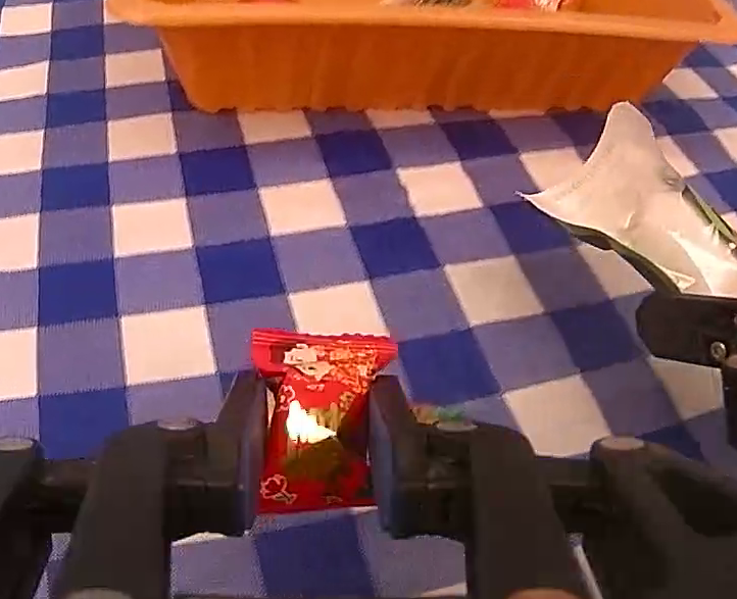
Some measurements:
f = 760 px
The actual distance between pixel (347, 110) and pixel (652, 497) is close to 26.6 centimetres.
A string stretched from pixel (370, 243) to pixel (67, 352) would measure 11.2 centimetres.
Measured from the camera, pixel (347, 110) is 32.4 centimetres away.
Seen from the camera, of pixel (506, 281) and pixel (652, 497) the further one is pixel (506, 281).
In camera coordinates, pixel (424, 154) has a depth of 30.9 centimetres.
The estimated depth of pixel (67, 352) from the camera is 22.8 centimetres.
The distance from the camera to pixel (494, 375) comes out to 23.9 centimetres.
